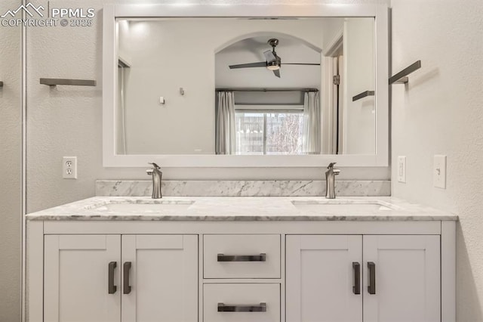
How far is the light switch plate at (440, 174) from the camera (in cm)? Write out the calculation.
Endpoints: (440, 154), (439, 188)
Physical size: about 12.6 cm
Apparent size = sqrt((440 - 439)^2 + (188 - 154)^2) = 34 px
Focal length: about 330 px
Distance from the camera = focal length * physical size / apparent size = 330 * 12.6 / 34 = 122.3 cm
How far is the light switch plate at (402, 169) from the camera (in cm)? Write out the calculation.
Endpoints: (401, 155), (401, 182)
Physical size: about 12.7 cm
Apparent size = 182 - 155 = 27 px
Distance from the camera = focal length * physical size / apparent size = 330 * 12.7 / 27 = 155.2 cm
